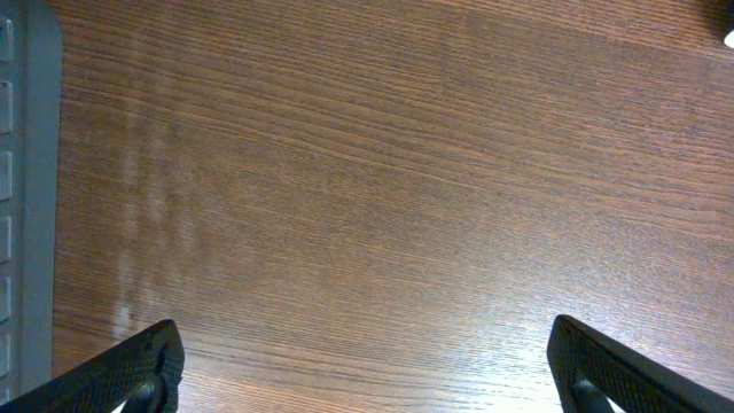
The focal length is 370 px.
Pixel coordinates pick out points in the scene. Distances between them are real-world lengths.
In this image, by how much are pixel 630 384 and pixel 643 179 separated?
0.734 feet

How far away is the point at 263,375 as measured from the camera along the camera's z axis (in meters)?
0.27

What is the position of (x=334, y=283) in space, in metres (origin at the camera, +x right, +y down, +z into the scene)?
(-0.024, 0.053, 0.260)

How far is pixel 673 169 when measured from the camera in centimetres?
23.9

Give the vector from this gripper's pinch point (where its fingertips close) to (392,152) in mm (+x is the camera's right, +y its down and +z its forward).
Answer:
(17, -70, 149)

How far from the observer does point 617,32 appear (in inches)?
8.92

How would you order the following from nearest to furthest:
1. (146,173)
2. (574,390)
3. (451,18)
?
(574,390) → (451,18) → (146,173)

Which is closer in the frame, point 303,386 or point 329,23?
point 329,23

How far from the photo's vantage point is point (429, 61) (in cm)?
23.4

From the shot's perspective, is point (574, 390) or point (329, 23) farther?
point (329, 23)

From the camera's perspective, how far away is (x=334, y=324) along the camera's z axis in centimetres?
26.5

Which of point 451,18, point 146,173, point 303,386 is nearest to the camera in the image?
point 451,18

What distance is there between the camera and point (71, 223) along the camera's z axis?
260 millimetres

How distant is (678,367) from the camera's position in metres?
0.26

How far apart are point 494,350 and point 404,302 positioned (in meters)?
0.07

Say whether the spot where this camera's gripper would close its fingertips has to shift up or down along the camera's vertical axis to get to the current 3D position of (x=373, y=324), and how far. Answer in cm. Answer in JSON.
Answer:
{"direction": "down", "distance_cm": 4.9}

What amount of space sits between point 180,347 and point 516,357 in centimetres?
23.9

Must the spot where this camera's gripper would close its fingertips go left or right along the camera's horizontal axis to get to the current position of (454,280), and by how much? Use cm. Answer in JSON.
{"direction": "right", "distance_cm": 6.0}

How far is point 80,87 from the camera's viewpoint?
245 mm

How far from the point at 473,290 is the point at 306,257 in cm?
11.7

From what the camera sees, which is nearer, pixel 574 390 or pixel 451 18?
pixel 574 390

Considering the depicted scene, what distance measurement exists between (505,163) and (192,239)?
0.22m

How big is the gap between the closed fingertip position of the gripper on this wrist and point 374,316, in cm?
17.3

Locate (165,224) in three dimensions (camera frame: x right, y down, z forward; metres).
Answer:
(-0.141, 0.012, 0.258)

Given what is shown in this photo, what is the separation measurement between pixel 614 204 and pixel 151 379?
268 millimetres

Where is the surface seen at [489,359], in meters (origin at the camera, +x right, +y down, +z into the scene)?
(0.086, 0.109, 0.265)

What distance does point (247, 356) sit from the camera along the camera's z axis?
0.27m
